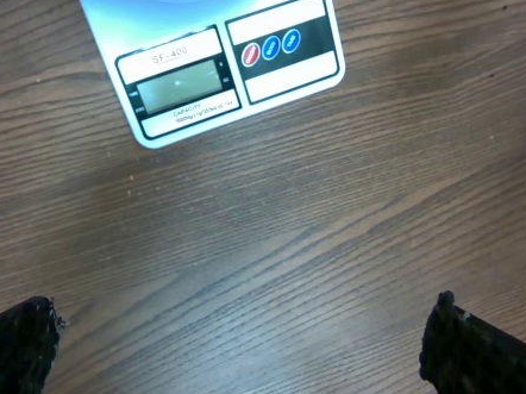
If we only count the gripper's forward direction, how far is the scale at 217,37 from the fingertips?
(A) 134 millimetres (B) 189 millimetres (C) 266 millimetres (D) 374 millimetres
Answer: B
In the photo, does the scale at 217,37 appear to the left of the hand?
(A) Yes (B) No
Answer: A
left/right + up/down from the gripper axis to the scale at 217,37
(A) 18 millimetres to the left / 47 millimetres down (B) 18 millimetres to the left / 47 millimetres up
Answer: B
